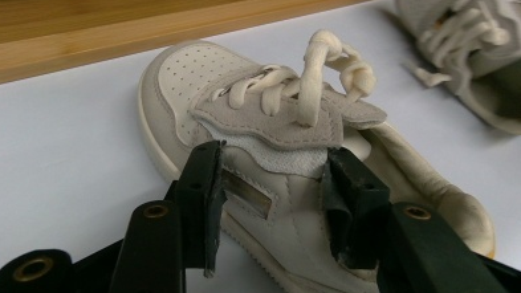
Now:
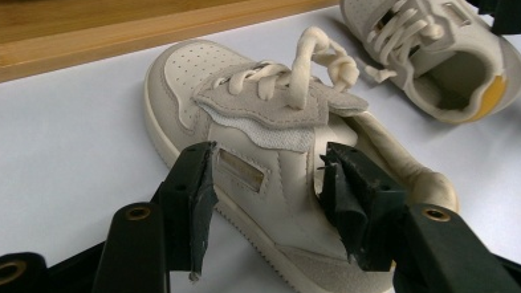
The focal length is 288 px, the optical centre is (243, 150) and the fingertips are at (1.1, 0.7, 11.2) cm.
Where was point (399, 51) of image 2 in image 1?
[456, 54]
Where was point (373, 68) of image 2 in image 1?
[424, 70]
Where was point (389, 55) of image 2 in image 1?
[443, 57]
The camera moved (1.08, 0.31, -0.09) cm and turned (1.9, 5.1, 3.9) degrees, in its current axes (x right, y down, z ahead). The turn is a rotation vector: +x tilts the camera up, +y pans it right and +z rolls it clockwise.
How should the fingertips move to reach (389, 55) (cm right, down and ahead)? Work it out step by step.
Match in image 1: (443, 57)
Lens distortion: small, but the point shifts too little to triangulate reliably
Estimated depth ≈ 22.8 cm
Right of the camera = (x − centre x) × depth ÷ focal length = (389 − 243) × 22.8 ÷ 288 = 11.6 cm
Down from the camera = (y − centre y) × depth ÷ focal length = (55 − 150) × 22.8 ÷ 288 = -7.5 cm
From the fingertips = (right, down, depth) − fingertips = (11.6, -7.5, 22.8) − (1.1, 0.7, 11.2) = (10.5, -8.2, 11.6) cm
Between the fingers? no
